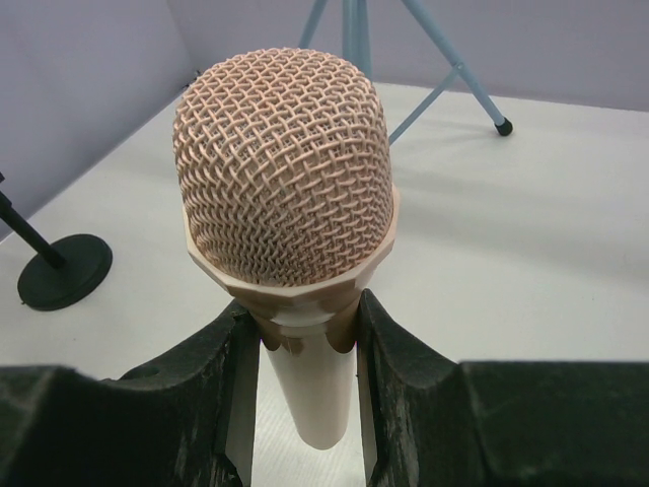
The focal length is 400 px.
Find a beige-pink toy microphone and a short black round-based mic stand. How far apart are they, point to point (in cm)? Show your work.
Beige-pink toy microphone: pixel (282, 147), depth: about 7.1 cm
Short black round-based mic stand: pixel (68, 268), depth: about 49.4 cm
Offset across the image: about 32.0 cm
Depth offset = 49.4 - 7.1 = 42.3 cm
Total distance = sqrt(offset across the image^2 + depth offset^2) = sqrt(32.0^2 + 42.3^2) = 53.0 cm
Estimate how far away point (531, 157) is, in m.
0.520
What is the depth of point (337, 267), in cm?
8.7
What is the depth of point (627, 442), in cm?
3.0
